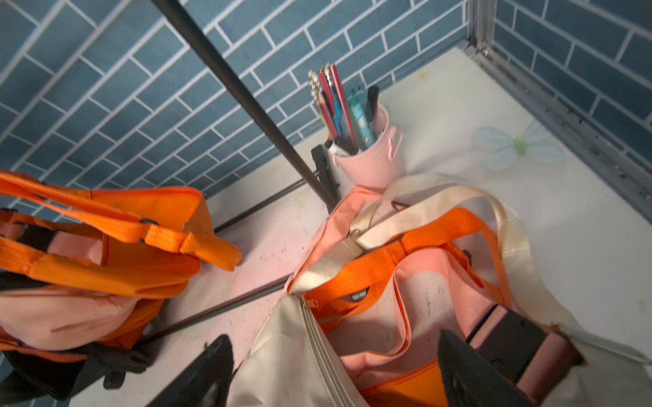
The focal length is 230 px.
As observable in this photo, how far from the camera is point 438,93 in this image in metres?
0.44

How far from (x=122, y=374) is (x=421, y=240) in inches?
26.34

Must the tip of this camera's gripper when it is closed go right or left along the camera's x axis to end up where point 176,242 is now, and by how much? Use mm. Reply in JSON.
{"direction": "left", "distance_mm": 192}

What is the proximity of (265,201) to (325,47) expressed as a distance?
0.32 metres

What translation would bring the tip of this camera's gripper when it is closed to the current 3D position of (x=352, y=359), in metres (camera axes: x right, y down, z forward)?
(0.026, 0.107, 0.165)

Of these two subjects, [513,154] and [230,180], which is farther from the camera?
[230,180]

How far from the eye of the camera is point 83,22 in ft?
1.17

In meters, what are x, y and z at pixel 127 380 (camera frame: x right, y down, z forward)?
(-0.437, 0.340, 0.493)

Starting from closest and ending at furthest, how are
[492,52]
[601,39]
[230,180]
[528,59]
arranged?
1. [601,39]
2. [528,59]
3. [492,52]
4. [230,180]

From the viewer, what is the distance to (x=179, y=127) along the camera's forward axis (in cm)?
51.6

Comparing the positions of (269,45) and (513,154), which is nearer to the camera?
(513,154)

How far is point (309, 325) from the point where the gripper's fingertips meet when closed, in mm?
171

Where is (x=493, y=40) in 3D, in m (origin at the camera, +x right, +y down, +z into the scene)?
(0.325, -0.315, 0.452)

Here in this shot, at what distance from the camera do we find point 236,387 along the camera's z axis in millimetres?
228

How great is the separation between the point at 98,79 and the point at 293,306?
52.6cm

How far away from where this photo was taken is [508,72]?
401mm

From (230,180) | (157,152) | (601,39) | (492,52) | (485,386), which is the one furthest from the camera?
(230,180)

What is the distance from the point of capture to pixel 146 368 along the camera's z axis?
456 millimetres

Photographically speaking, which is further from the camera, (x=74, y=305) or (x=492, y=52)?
(x=492, y=52)

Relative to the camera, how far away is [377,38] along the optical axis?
0.45 m

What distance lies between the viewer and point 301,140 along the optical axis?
1.970ft

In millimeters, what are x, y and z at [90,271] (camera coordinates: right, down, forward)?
(-305, 72, 292)

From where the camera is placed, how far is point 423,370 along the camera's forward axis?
0.714ft

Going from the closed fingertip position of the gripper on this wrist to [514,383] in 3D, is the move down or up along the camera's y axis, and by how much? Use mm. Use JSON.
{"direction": "down", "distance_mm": 51}

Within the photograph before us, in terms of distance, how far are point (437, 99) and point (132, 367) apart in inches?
28.23

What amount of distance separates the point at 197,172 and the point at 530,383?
2.328 ft

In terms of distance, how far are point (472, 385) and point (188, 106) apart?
59.8cm
